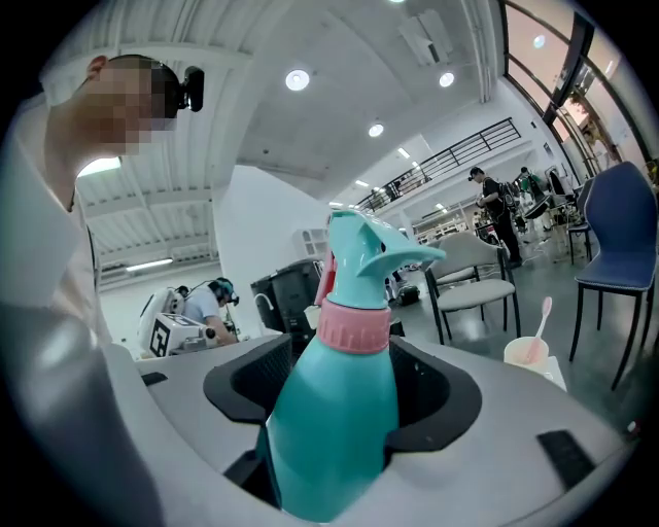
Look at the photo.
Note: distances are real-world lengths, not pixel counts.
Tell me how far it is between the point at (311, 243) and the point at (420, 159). roughly 6063 millimeters
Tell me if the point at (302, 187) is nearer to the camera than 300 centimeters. no
